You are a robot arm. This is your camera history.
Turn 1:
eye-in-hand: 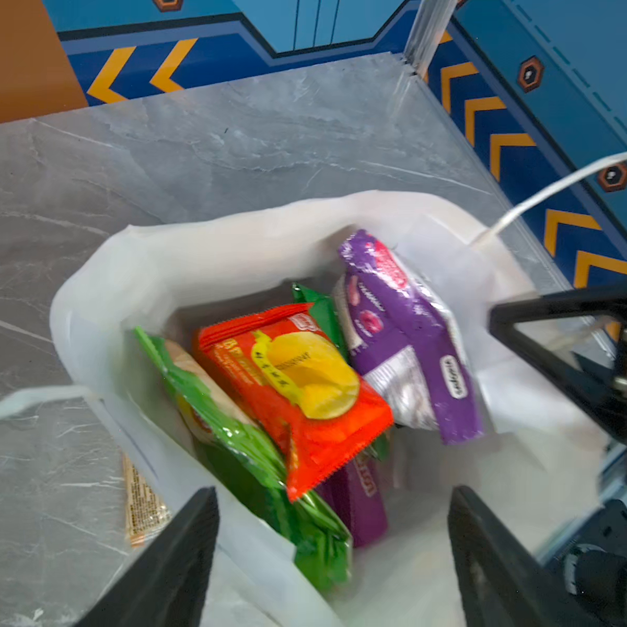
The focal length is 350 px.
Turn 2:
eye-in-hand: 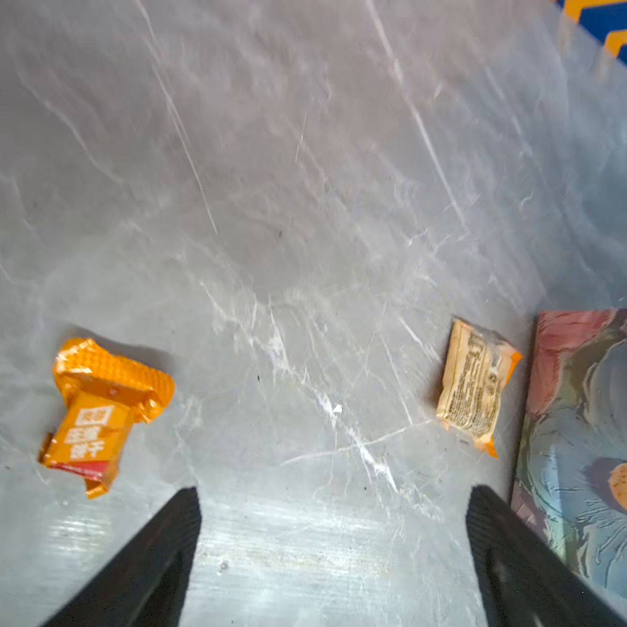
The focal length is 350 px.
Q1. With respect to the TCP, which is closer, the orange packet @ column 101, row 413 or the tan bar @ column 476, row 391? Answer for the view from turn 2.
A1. The orange packet

